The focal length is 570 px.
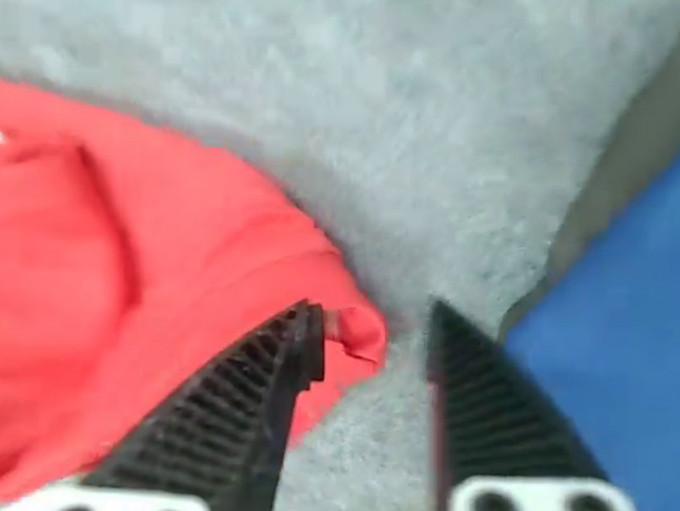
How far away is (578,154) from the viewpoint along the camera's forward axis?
0.574ft

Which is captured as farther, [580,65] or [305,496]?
[305,496]

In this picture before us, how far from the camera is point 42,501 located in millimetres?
78

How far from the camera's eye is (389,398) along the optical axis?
0.742 feet

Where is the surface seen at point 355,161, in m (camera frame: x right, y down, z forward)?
(0.005, -0.030, 0.181)

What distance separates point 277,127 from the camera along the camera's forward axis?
0.18m

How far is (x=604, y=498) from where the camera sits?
76 millimetres

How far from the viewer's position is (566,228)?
7.36 inches

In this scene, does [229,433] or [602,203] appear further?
[602,203]

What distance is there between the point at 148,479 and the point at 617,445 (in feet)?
0.43

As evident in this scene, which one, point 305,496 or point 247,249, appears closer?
point 247,249

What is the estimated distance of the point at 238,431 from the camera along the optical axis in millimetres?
94

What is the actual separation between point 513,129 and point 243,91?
0.08 meters

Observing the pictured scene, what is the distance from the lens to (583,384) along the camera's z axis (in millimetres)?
159

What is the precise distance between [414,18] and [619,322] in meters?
0.10

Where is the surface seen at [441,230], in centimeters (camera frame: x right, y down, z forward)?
(3.4, -0.8, 19.0)

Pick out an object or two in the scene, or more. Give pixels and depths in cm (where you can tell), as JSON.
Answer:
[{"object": "blue shirt", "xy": [669, 323], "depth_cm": 14.7}, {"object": "cloth", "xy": [112, 273]}]

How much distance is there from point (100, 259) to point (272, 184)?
6.2 centimetres
